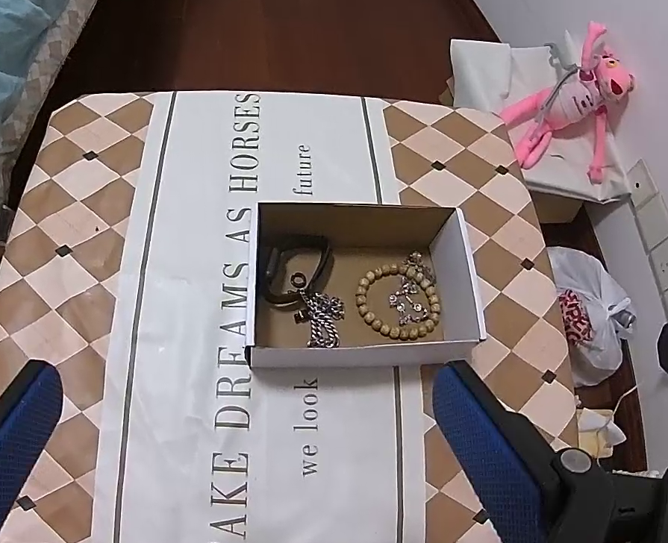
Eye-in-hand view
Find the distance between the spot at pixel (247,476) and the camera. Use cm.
33
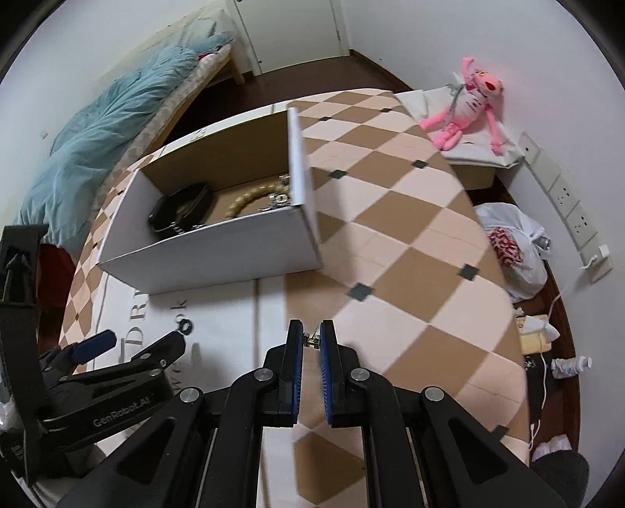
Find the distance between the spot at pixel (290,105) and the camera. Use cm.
32
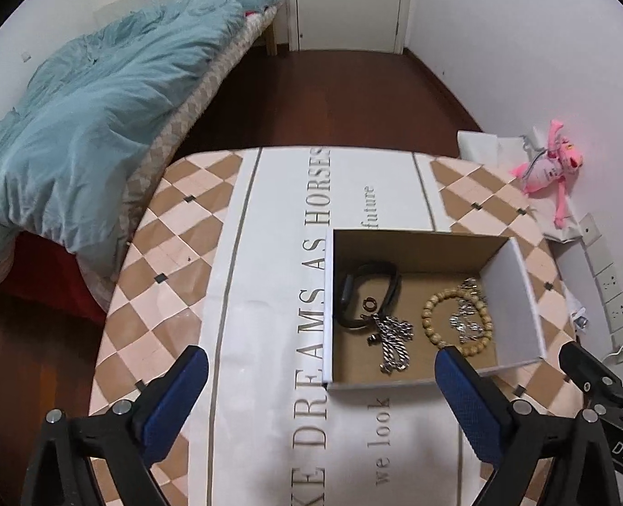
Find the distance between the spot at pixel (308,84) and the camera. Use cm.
145
